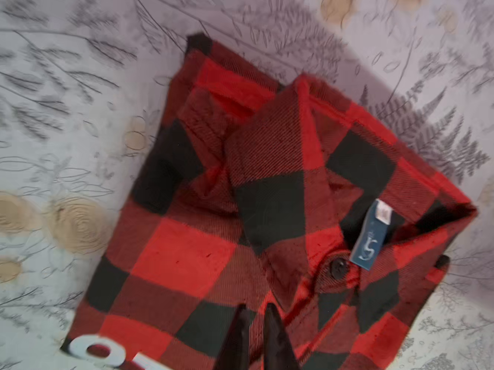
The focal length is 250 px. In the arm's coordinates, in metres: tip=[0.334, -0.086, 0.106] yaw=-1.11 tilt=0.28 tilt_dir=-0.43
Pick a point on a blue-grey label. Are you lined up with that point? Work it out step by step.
Blue-grey label: at (376, 223)
Going straight down, the gripper lands at: (233, 221)
Gap right in the picture ≈ 0.098 m
Gap up in the picture ≈ -0.009 m
Picture right, in the arm's axes = (cos(yaw), sin(yaw)) = (cos(-1.11), sin(-1.11)) = (0.445, -0.896)
Picture up, in the arm's axes = (-sin(yaw), cos(yaw)) = (0.896, 0.445)
Move = gap right × picture right + gap up × picture up = 0.098 × (0.445, -0.896) + (-0.009) × (0.896, 0.445) = (0.036, -0.092) m
Target = tip + move = (0.334, -0.086) + (0.036, -0.092) = (0.370, -0.178) m
Distance to move = √(0.036² + (-0.092)²) = 0.099 m
Lined up (within 0.02 m)? 0.099 ≥ 0.02, so no
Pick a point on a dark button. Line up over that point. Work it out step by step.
Dark button: at (338, 265)
Going straight down, the gripper lands at: (233, 221)
Gap right in the picture ≈ 0.070 m
Gap up in the picture ≈ -0.032 m
Picture right, in the arm's axes = (cos(yaw), sin(yaw)) = (cos(-1.11), sin(-1.11)) = (0.445, -0.896)
Picture up, in the arm's axes = (-sin(yaw), cos(yaw)) = (0.896, 0.445)
Move = gap right × picture right + gap up × picture up = 0.070 × (0.445, -0.896) + (-0.032) × (0.896, 0.445) = (0.002, -0.077) m
Target = tip + move = (0.334, -0.086) + (0.002, -0.077) = (0.336, -0.163) m
Distance to move = √(0.002² + (-0.077)²) = 0.077 m
Lined up before moving (within 0.02 m)? 0.077 ≥ 0.02, so no
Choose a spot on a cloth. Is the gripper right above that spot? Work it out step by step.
Cloth: at (271, 163)
Going straight down, the gripper lands at: (233, 221)
Gap right in the picture ≈ 0.020 m
Gap up in the picture ≈ 0.039 m
Picture right, in the arm's axes = (cos(yaw), sin(yaw)) = (cos(-1.11), sin(-1.11)) = (0.445, -0.896)
Picture up, in the arm's axes = (-sin(yaw), cos(yaw)) = (0.896, 0.445)
Move = gap right × picture right + gap up × picture up = 0.020 × (0.445, -0.896) + 0.039 × (0.896, 0.445) = (0.044, -0.001) m
Target = tip + move = (0.334, -0.086) + (0.044, -0.001) = (0.378, -0.087) m
Distance to move = √(0.044² + (-0.001)²) = 0.044 m
Lined up (within 0.02 m)? 0.044 ≥ 0.02, so no
